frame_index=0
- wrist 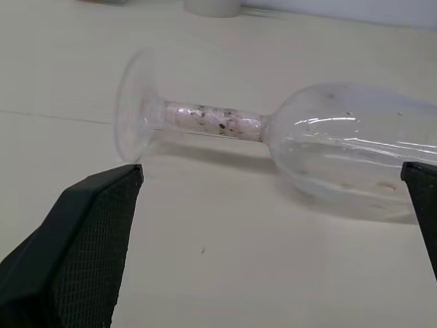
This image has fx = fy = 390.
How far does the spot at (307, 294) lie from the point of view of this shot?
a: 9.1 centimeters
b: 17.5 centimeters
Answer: b
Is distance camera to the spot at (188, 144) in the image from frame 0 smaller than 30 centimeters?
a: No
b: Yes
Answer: b
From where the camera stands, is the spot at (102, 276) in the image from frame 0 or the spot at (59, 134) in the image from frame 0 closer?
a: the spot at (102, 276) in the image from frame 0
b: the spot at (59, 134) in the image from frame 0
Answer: a
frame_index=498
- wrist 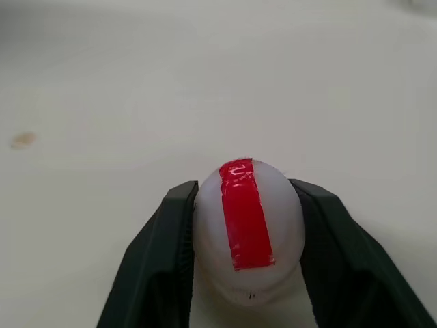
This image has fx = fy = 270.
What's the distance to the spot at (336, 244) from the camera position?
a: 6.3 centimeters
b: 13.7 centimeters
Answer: a
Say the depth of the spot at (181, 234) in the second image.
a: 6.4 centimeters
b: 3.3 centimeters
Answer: a
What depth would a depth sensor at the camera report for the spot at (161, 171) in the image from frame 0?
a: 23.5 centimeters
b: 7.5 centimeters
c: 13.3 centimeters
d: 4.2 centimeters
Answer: a
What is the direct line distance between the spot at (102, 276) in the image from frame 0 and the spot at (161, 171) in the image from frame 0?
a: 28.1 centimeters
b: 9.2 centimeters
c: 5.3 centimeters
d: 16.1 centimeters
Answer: d
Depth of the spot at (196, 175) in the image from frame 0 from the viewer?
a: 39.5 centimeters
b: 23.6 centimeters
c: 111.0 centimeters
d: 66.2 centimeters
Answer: b
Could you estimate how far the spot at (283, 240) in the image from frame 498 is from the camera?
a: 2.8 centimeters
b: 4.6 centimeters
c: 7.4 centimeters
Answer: c
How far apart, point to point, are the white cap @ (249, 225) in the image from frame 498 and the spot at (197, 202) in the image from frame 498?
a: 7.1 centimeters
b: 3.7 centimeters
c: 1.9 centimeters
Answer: c
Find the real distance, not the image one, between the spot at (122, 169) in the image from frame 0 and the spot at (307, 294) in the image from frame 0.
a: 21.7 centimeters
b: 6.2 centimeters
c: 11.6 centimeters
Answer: c
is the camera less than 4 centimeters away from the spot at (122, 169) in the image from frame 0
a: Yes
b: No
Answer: b
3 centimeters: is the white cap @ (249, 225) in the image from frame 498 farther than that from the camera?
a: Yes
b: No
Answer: a
